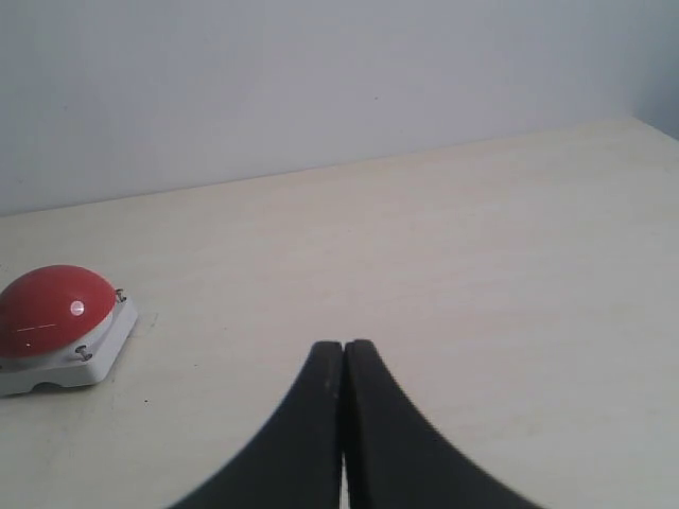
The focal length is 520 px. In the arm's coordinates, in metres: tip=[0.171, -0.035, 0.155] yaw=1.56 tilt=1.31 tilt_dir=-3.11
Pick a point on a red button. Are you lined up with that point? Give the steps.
Red button: at (55, 302)
Going straight down, the gripper lands: below the picture
Gap right in the picture ≈ -0.221 m
Gap up in the picture ≈ 0.203 m
Picture right, in the arm's axes = (cos(yaw), sin(yaw)) = (cos(1.56), sin(1.56)) = (0.011, 1.000)
Picture up, in the arm's axes = (-sin(yaw), cos(yaw)) = (-1.000, 0.011)
Move = gap right · picture right + gap up · picture up = -0.221 · (0.011, 1.000) + 0.203 · (-1.000, 0.011) = (-0.205, -0.219) m
New position = tip + move = (0.171, -0.035) + (-0.205, -0.219) = (-0.034, -0.254) m
Distance to move = √((-0.205)² + (-0.219)²) = 0.300 m
Lined up (within 0.02 m)? 0.300 ≥ 0.02, so no
